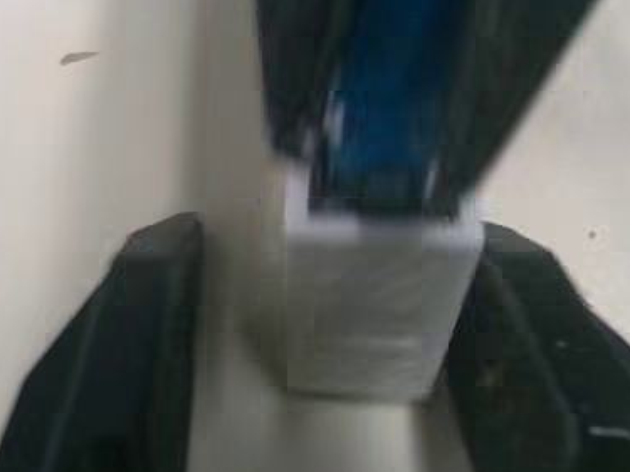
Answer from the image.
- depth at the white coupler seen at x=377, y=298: 77 mm
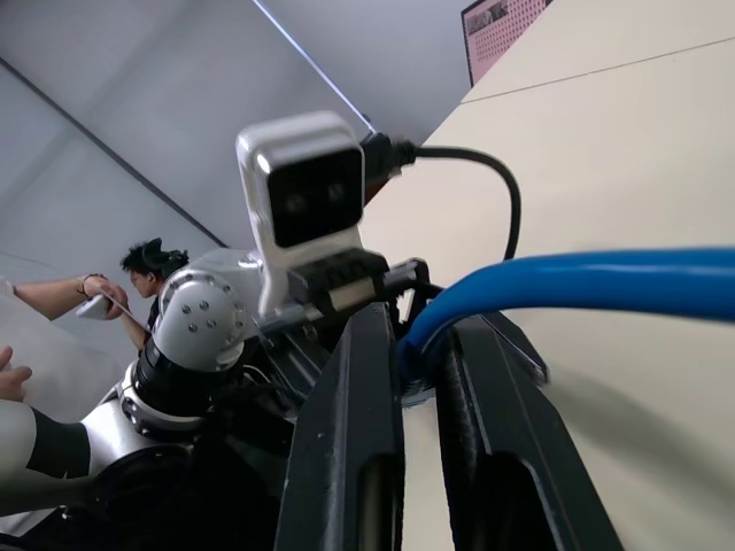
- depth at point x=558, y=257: 55 mm
